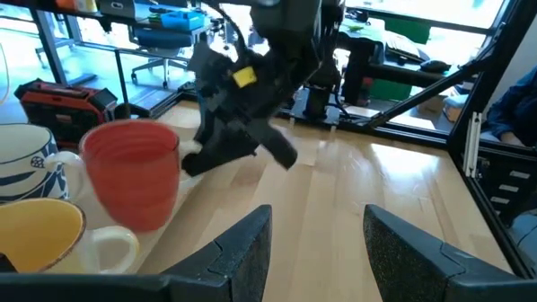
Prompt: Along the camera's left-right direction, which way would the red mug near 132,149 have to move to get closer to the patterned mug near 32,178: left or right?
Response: Left.

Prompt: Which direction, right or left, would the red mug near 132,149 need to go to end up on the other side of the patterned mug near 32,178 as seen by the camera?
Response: Left.

